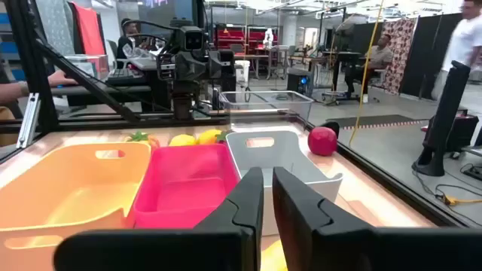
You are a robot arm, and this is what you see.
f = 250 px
[request] Teleop check: in the wrist view, should I jog up or down to line up with the orange tub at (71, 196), and how far? Measure in cm. Number only. Use signs: + is down.
[reply] +16
